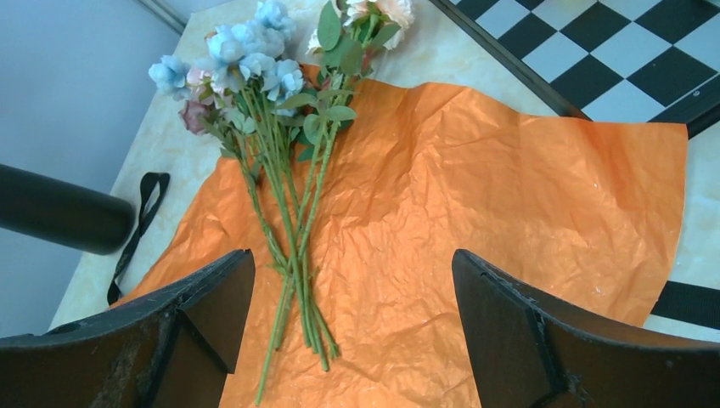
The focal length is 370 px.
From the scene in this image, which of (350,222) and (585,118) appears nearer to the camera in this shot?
(585,118)

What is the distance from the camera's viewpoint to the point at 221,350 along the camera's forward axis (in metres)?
0.11

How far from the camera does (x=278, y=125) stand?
460mm

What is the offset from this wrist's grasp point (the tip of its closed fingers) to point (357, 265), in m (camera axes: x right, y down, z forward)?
(0.002, 0.037, 0.212)

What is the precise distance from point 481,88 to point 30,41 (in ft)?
2.45

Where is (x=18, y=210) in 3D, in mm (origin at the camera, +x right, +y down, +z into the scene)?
(-461, 5, 489)

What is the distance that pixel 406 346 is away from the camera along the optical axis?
31.4 cm

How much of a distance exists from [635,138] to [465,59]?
197mm

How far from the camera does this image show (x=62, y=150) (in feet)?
2.20

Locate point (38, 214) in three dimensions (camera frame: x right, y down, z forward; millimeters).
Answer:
(-449, 11, 506)

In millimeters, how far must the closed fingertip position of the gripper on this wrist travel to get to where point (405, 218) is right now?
194

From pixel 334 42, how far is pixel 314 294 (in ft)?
0.94

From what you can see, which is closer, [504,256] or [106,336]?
[106,336]

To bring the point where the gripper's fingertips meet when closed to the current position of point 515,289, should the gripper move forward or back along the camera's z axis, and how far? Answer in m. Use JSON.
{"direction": "back", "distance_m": 0.049}

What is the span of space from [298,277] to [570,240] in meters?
0.25

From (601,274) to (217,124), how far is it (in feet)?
1.69

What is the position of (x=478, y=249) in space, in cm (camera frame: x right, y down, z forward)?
(9.7, 3.5, 30.1)

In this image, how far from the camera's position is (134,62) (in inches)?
29.75

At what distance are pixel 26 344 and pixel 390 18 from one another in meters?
0.40

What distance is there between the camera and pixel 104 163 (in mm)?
728

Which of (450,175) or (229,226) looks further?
(229,226)

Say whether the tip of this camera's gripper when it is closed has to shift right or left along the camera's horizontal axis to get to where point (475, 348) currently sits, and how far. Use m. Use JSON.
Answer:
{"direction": "right", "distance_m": 0.042}

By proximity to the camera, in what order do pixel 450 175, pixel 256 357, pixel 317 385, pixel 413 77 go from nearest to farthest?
pixel 450 175, pixel 317 385, pixel 256 357, pixel 413 77

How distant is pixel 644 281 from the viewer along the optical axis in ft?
0.79

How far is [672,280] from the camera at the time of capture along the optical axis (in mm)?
241

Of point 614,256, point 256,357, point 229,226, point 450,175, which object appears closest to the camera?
point 614,256

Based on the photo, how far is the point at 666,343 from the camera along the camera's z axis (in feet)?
0.20
